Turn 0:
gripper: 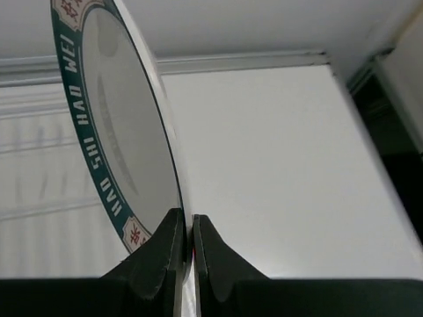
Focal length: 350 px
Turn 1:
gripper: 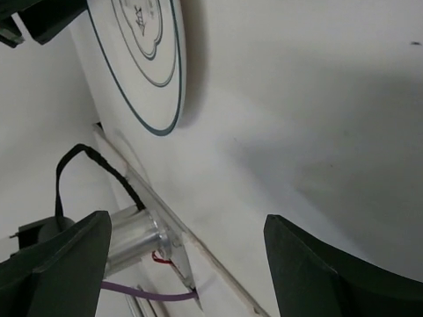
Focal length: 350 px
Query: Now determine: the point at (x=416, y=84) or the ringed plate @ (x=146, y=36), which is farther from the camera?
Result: The ringed plate @ (x=146, y=36)
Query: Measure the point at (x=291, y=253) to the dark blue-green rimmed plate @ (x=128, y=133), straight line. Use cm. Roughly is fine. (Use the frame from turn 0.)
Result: Roughly 41 centimeters
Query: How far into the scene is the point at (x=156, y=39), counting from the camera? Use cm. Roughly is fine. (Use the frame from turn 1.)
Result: Roughly 24 centimeters
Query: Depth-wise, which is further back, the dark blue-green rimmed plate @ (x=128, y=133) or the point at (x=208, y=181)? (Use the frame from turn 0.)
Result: The point at (x=208, y=181)
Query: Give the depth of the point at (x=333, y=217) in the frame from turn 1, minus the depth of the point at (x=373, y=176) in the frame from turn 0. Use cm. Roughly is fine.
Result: -49 centimeters
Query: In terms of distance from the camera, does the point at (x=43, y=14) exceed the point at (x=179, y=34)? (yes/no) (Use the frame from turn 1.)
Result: Yes
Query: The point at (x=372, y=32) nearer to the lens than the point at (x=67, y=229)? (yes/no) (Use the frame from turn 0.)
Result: No
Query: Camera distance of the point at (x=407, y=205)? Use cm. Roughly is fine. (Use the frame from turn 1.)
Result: Roughly 11 centimeters
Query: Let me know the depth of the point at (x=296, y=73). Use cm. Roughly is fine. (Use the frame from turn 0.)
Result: Roughly 71 centimeters
